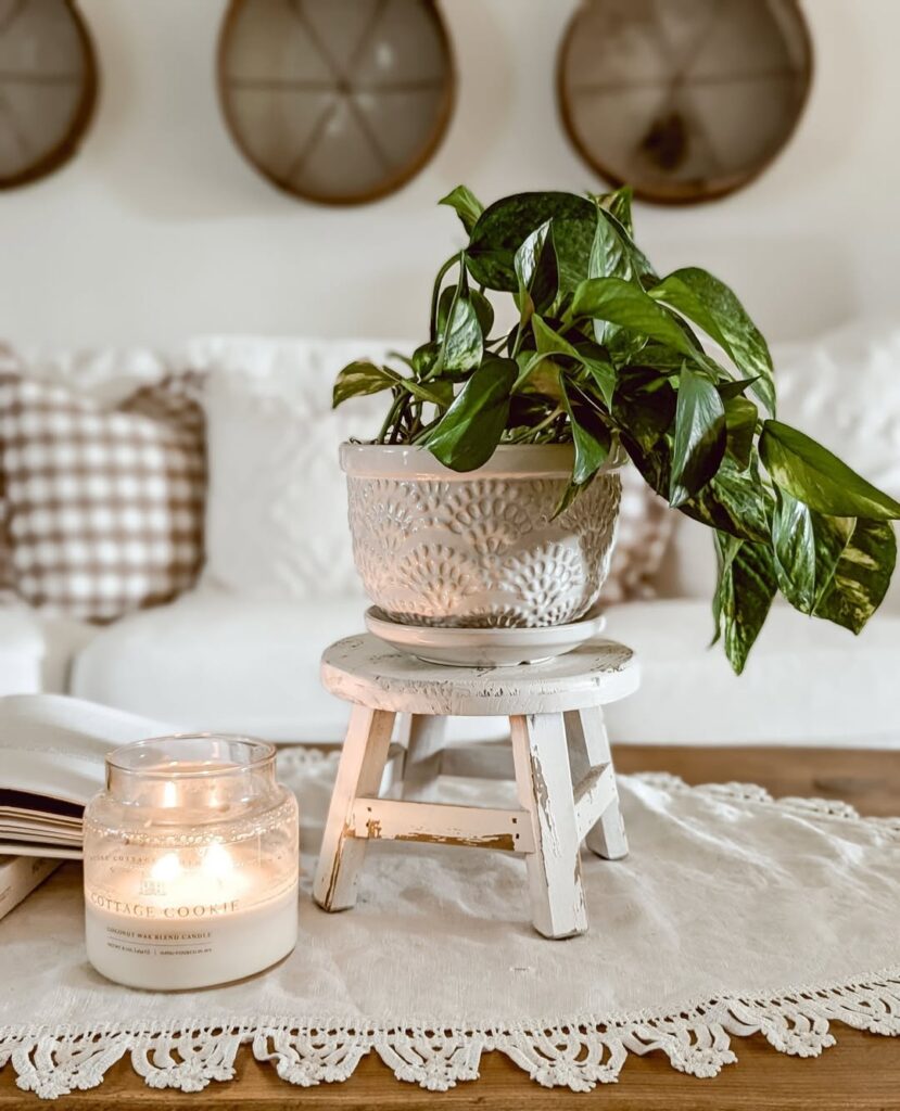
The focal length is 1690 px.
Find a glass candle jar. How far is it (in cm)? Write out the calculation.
Pixel: (189, 864)
Edges: (172, 987), (208, 735)
Size in pixels = sqrt((208 - 172)**2 + (987 - 735)**2) = 255 px
Physical size ~ 12.1 cm
Depth = focal length * physical size / size in pixels = 1690 * 12.1 / 255 = 80.2 cm
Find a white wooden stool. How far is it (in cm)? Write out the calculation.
Pixel: (535, 761)
Edges: (342, 754), (613, 777)
Size in pixels = sqrt((613 - 342)**2 + (777 - 754)**2) = 272 px
Physical size ~ 13.7 cm
Depth = focal length * physical size / size in pixels = 1690 * 13.7 / 272 = 85.1 cm
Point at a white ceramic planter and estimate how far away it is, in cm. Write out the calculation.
Pixel: (479, 537)
Edges: (350, 521), (610, 552)
Size in pixels = sqrt((610 - 350)**2 + (552 - 521)**2) = 262 px
Physical size ~ 12.9 cm
Depth = focal length * physical size / size in pixels = 1690 * 12.9 / 262 = 83.2 cm
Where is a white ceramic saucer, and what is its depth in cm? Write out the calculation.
Pixel: (483, 641)
Edges: (370, 633), (593, 639)
Size in pixels = sqrt((593 - 370)**2 + (639 - 633)**2) = 223 px
Physical size ~ 11.2 cm
Depth = focal length * physical size / size in pixels = 1690 * 11.2 / 223 = 84.9 cm
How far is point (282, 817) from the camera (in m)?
0.819
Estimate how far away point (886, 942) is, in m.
0.838
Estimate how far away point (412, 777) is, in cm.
100.1
